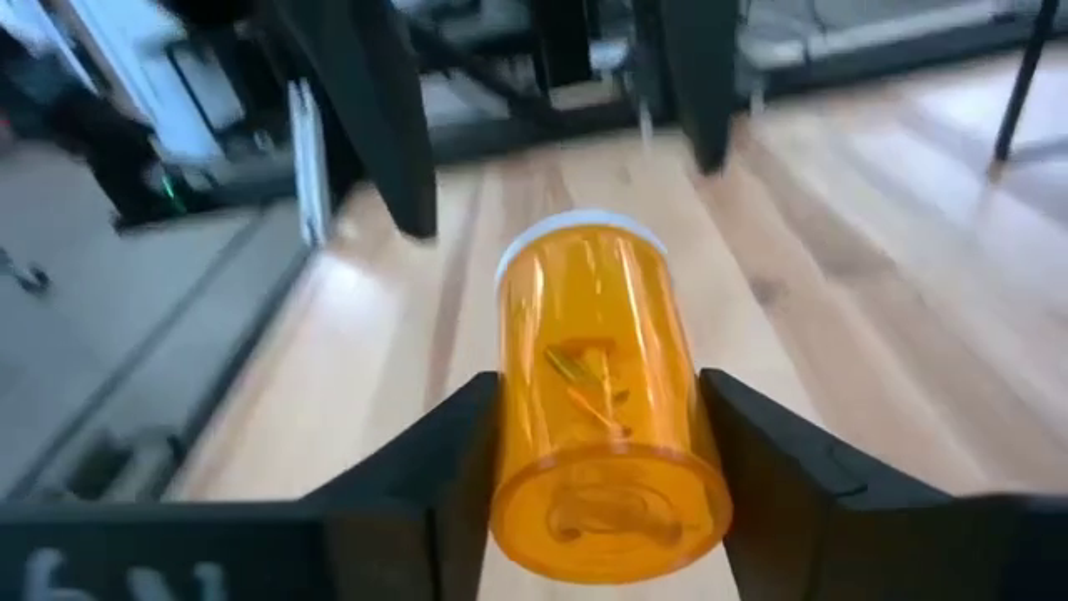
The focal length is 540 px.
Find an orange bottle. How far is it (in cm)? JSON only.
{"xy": [609, 511], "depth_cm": 8.1}
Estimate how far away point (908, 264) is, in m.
0.30
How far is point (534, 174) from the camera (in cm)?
50.8
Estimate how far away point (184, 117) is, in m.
3.39
